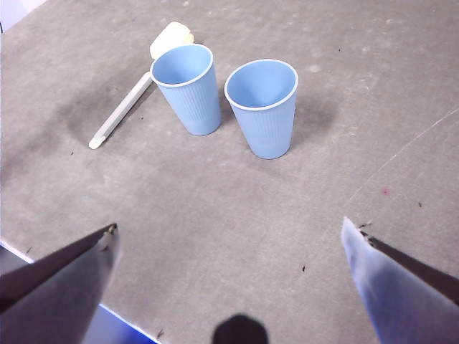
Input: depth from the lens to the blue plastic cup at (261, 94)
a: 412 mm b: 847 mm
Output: a
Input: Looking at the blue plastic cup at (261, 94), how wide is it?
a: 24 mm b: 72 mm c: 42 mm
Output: b
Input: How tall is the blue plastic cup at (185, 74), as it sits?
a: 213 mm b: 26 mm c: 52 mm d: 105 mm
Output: d
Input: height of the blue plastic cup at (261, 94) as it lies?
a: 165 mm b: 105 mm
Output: b
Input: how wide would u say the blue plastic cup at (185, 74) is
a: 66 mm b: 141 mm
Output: a
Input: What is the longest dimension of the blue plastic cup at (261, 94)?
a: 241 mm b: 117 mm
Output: b
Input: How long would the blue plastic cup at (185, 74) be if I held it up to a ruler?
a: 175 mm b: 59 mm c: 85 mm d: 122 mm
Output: d
